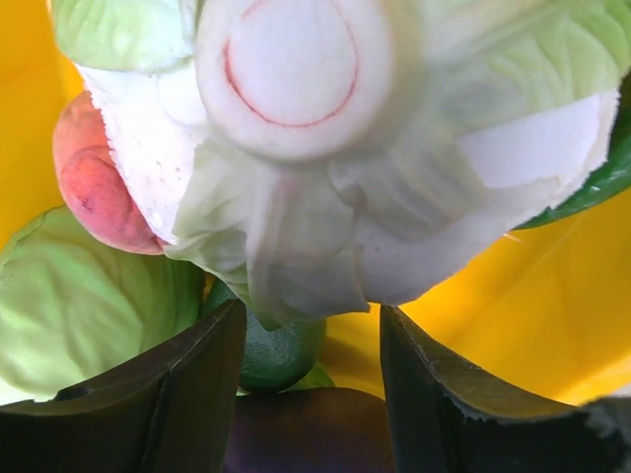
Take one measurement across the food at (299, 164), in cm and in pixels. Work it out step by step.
Actual span ≈ 11.3 cm
Endpoints: (113, 164), (602, 164)
Span in the image = 602 − 113 = 489 px
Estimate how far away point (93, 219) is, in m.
0.135
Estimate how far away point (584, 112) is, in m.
0.080
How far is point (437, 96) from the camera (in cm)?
7.6
